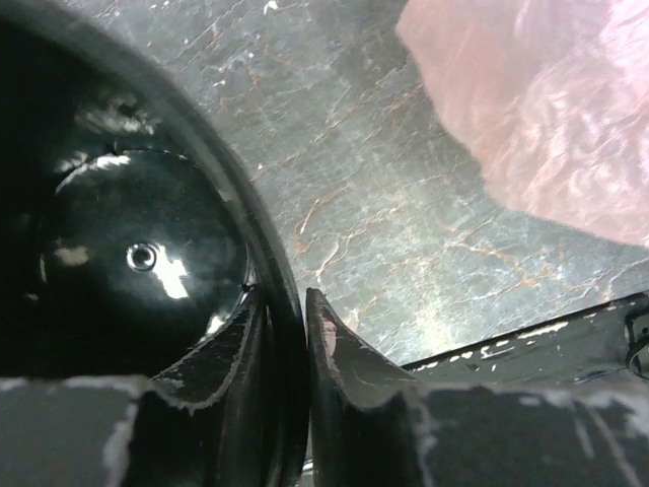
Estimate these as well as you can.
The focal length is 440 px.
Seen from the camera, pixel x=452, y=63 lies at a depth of 0.367 meters.
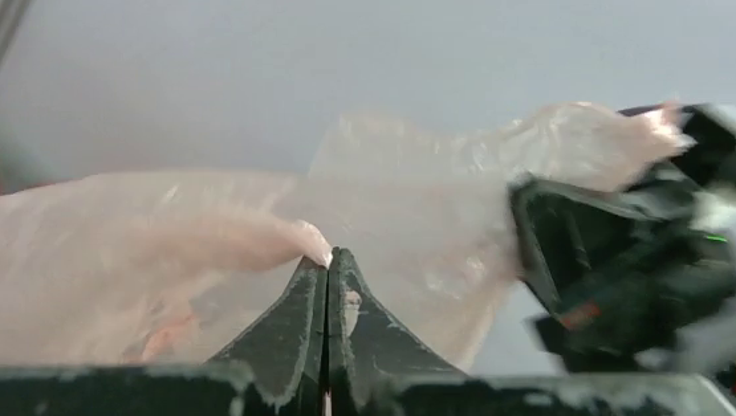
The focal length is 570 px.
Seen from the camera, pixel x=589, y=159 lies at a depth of 0.295 meters.
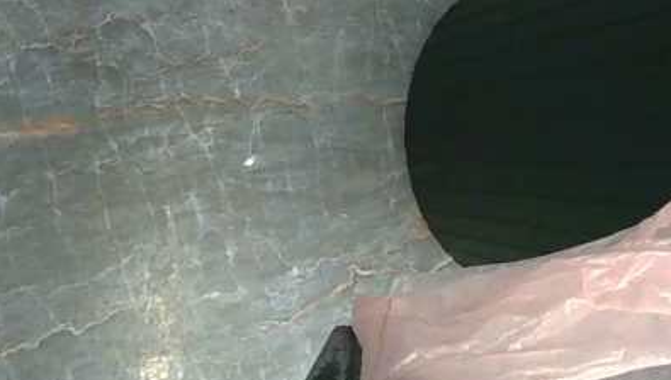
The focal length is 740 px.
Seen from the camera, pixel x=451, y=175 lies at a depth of 0.368 meters.
